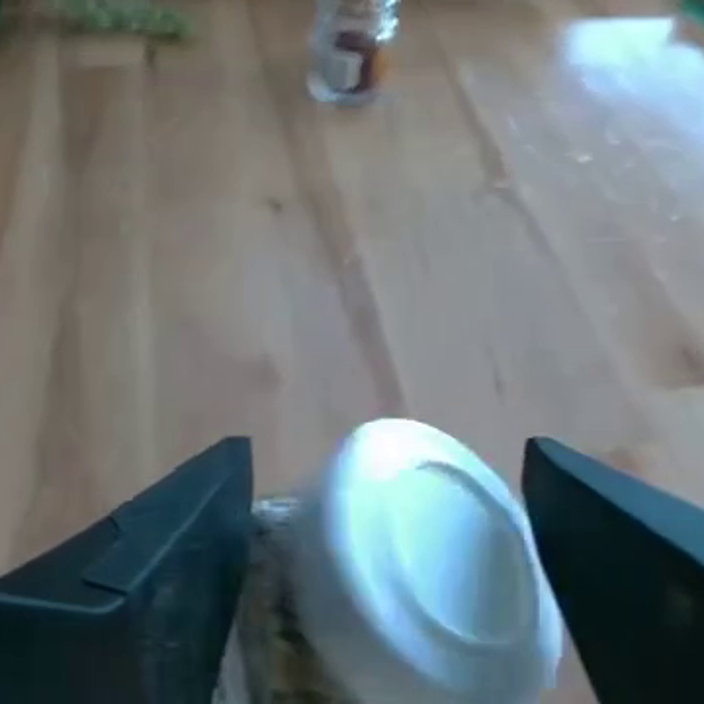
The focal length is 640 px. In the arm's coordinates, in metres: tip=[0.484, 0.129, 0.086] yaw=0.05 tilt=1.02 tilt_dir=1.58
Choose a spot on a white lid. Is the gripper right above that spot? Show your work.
White lid: pixel (427, 599)
Going straight down, the gripper lands at: (394, 464)
Error right in the picture: about 0.003 m
Error up in the picture: about -0.024 m
Picture right, in the arm's axes = (cos(yaw), sin(yaw)) = (cos(0.05), sin(0.05)) = (0.999, 0.050)
Picture up, in the arm's axes = (-sin(yaw), cos(yaw)) = (-0.050, 0.999)
Move = error right * picture right + error up * picture up = 0.003 * (0.999, 0.050) + (-0.024) * (-0.050, 0.999) = (0.004, -0.024) m
Goal = tip + move = (0.484, 0.129) + (0.004, -0.024) = (0.488, 0.105) m
Distance to move = sqrt(0.004^2 + (-0.024)^2) = 0.024 m
Lined up (within 0.02 m)? 0.024 >= 0.02, so no
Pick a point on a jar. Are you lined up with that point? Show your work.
Jar: pixel (341, 65)
Going straight down, the gripper lands at: (394, 464)
Error right in the picture: about -0.003 m
Error up in the picture: about 0.265 m
Picture right, in the arm's axes = (cos(yaw), sin(yaw)) = (cos(0.05), sin(0.05)) = (0.999, 0.050)
Picture up, in the arm's axes = (-sin(yaw), cos(yaw)) = (-0.050, 0.999)
Move = error right * picture right + error up * picture up = -0.003 * (0.999, 0.050) + 0.265 * (-0.050, 0.999) = (-0.016, 0.265) m
Goal = tip + move = (0.484, 0.129) + (-0.016, 0.265) = (0.468, 0.394) m
Distance to move = sqrt((-0.016)^2 + 0.265^2) = 0.265 m
Lined up (within 0.02 m)? 0.265 >= 0.02, so no
